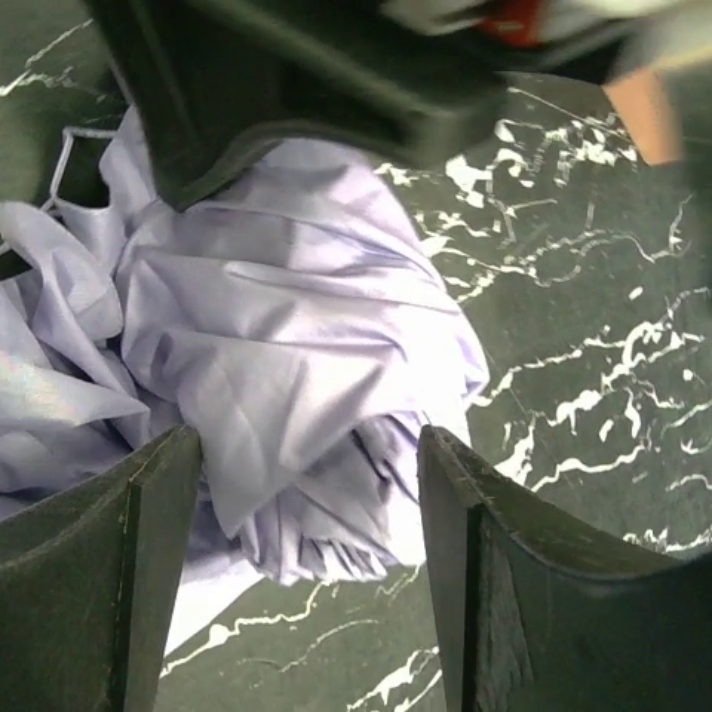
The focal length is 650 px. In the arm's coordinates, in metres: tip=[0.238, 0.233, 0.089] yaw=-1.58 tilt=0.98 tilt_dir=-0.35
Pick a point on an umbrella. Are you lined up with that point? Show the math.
Umbrella: at (303, 341)
Where the gripper would land if lowered straight down: (305, 438)
Gap right in the picture ≈ -0.001 m
Gap up in the picture ≈ 0.022 m
Picture right, in the arm's axes = (cos(yaw), sin(yaw)) = (cos(-1.58), sin(-1.58)) = (-0.009, -1.000)
Picture up, in the arm's axes = (-sin(yaw), cos(yaw)) = (1.000, -0.009)
Move = gap right * picture right + gap up * picture up = -0.001 * (-0.009, -1.000) + 0.022 * (1.000, -0.009) = (0.022, 0.001) m
Goal = tip + move = (0.238, 0.233) + (0.022, 0.001) = (0.260, 0.234) m
Length of the move = sqrt(0.022^2 + 0.001^2) = 0.022 m
Lined up (within 0.02 m)? 0.022 >= 0.02, so no
